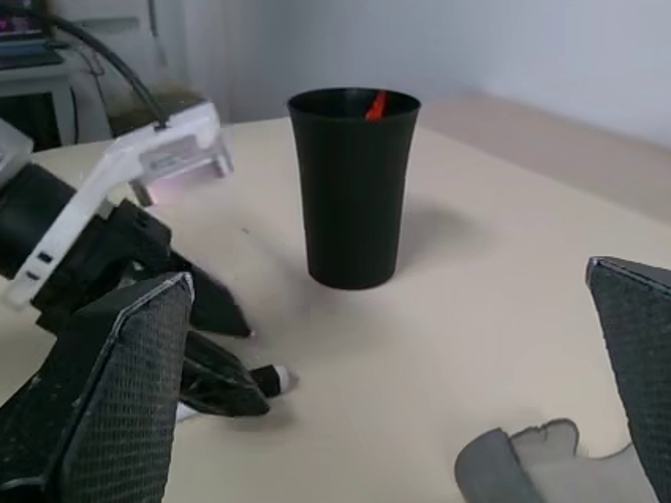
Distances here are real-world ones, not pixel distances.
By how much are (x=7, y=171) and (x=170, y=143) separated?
0.071 meters

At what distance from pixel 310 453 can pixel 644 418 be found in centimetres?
20.9

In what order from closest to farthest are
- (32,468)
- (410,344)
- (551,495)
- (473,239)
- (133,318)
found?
(32,468) → (133,318) → (551,495) → (410,344) → (473,239)

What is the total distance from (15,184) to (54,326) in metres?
0.064

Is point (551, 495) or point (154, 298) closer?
point (154, 298)

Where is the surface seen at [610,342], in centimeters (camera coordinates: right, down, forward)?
(4.2, 1.4, 9.5)

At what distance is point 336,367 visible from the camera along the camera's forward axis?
33.2 cm

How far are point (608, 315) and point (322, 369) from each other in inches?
9.63

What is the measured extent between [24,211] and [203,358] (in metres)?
0.098

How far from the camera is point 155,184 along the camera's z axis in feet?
0.850

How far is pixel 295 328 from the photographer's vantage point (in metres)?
0.367

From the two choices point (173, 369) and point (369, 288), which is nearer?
point (173, 369)

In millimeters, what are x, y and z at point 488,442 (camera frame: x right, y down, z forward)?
(59, 74, 242)

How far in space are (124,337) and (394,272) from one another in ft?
1.198

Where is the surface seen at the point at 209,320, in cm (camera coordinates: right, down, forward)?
(-6.9, 3.8, 34.3)

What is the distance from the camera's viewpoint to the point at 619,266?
0.093m

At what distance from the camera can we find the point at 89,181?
0.245m

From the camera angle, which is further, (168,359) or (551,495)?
(551,495)

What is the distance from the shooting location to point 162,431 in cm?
8.5

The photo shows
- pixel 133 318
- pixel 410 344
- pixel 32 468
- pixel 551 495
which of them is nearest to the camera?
pixel 32 468

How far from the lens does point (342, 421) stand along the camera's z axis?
293 mm

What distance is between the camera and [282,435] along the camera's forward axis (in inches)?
11.18

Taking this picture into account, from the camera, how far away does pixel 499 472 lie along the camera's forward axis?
0.761ft
